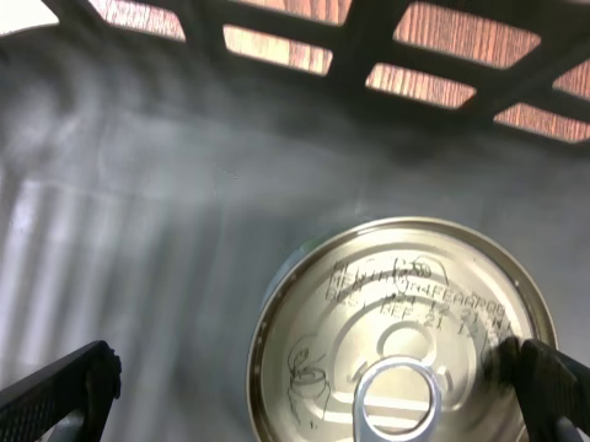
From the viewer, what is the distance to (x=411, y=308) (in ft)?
0.304

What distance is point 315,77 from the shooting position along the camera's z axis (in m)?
0.113

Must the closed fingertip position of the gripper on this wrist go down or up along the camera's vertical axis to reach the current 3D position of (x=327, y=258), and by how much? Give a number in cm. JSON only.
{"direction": "up", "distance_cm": 2.5}

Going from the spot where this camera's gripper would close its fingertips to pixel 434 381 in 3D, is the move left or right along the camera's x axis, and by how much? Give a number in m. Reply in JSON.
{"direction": "right", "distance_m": 0.029}

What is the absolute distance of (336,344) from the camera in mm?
93

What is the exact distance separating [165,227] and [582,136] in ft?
0.408

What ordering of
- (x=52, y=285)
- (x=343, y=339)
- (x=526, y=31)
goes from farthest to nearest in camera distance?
1. (x=52, y=285)
2. (x=343, y=339)
3. (x=526, y=31)

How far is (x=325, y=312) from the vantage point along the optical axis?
93 millimetres

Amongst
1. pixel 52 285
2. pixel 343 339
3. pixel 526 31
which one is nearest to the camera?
pixel 526 31

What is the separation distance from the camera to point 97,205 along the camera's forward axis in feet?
0.403

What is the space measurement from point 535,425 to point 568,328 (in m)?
0.063

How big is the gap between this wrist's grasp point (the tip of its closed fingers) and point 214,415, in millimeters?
51

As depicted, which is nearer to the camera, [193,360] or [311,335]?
[311,335]

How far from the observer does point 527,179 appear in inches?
5.04

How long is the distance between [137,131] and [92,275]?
45 millimetres

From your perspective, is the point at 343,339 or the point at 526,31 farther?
the point at 343,339

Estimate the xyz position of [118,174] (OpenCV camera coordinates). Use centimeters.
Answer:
(-5.3, -1.4, 12.3)

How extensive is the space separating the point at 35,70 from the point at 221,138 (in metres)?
0.056

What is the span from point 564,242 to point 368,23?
0.101m

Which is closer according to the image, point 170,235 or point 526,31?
point 526,31

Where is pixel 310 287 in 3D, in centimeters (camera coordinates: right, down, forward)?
(0.4, 1.6, 9.3)

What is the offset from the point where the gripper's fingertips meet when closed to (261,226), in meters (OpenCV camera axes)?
(-0.015, -0.032, 0.030)

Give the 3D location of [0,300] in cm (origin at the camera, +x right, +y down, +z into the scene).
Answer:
(-8.7, 2.4, 12.2)

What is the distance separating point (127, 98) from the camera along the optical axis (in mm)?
122

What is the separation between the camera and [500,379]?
0.314 feet

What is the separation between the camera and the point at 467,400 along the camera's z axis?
0.310 ft
